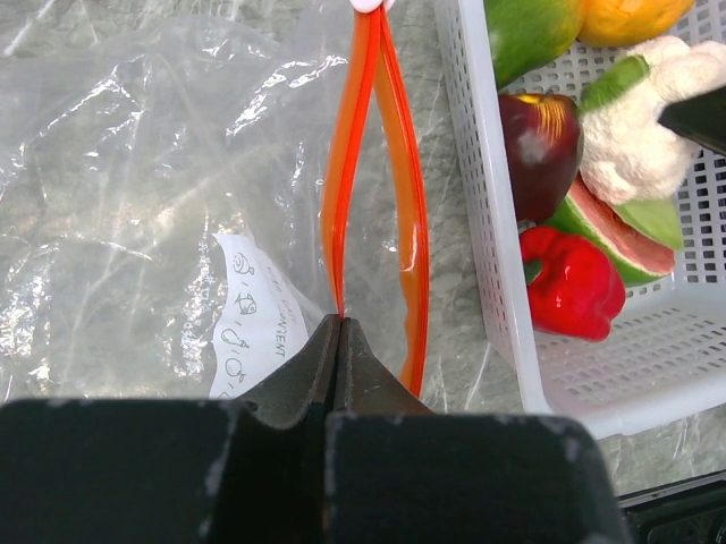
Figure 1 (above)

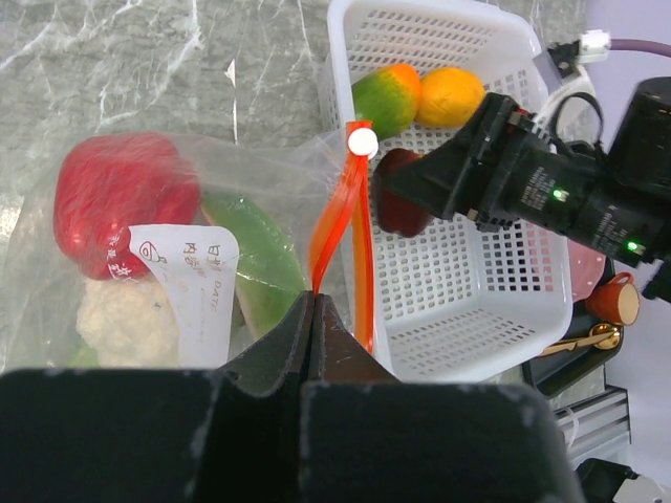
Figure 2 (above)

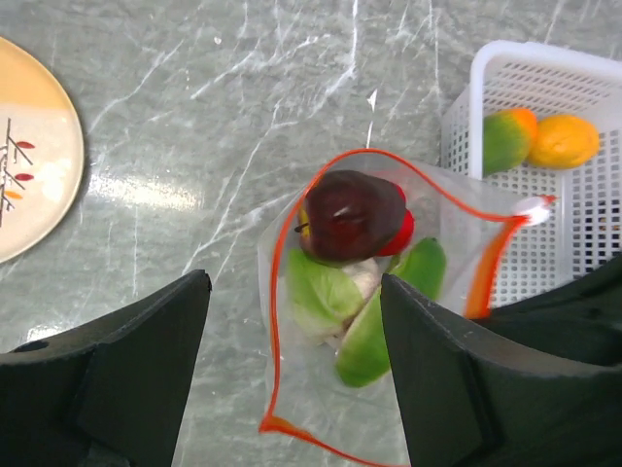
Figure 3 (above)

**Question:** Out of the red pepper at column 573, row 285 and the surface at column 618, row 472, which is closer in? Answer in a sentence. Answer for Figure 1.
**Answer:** The red pepper at column 573, row 285 is closer.

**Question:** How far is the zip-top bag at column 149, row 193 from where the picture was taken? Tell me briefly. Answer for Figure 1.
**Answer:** Approximately 287 mm.

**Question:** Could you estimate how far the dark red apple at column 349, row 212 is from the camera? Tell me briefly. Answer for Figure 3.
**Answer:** 270 mm from the camera.

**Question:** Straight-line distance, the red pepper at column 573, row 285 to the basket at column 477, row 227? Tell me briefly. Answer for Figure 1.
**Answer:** About 74 mm, straight-line.

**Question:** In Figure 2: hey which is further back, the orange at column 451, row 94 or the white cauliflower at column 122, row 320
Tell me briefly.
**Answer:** Looks like the orange.

